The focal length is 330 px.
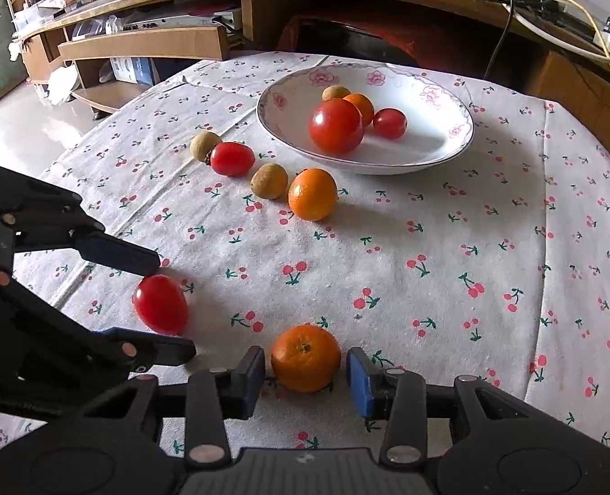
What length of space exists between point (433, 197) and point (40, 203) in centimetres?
25.6

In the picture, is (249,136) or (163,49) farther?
(163,49)

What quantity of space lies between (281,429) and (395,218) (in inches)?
6.02

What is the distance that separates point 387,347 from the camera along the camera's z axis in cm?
16.7

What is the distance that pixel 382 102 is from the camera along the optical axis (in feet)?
1.01

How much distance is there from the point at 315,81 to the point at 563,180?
0.866 feet

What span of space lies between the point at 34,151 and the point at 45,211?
1.57 m

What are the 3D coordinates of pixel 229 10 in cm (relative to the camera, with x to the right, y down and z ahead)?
(-11.8, -38.0, 42.3)

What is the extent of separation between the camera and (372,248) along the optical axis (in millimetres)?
208

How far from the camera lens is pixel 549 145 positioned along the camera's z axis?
0.27 metres

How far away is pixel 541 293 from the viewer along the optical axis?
0.18 metres

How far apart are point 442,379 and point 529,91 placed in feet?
1.37

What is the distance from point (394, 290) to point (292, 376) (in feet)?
0.29

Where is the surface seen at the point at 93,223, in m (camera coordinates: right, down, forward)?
(-0.118, -0.016, 0.160)

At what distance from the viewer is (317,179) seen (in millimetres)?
206

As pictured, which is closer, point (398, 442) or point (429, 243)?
point (398, 442)

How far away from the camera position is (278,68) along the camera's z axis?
395 millimetres

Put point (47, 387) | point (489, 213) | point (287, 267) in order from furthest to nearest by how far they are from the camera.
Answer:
point (489, 213), point (287, 267), point (47, 387)

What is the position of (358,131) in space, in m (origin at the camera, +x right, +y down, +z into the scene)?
(0.039, -0.086, 0.233)

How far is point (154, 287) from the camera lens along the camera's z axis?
168 millimetres

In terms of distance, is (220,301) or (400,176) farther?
(400,176)

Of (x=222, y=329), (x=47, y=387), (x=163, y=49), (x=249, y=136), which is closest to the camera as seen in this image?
(x=47, y=387)

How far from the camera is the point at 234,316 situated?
7.21 inches
